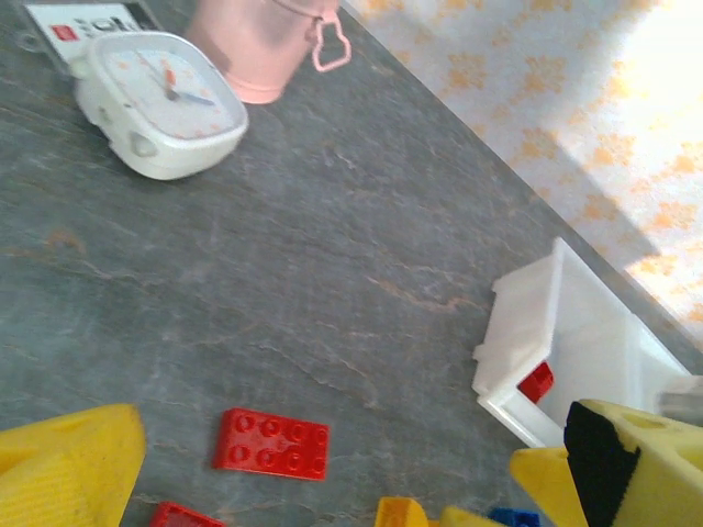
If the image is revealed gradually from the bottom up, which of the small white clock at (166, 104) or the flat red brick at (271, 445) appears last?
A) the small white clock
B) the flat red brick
A
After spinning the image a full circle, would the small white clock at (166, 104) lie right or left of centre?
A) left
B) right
A
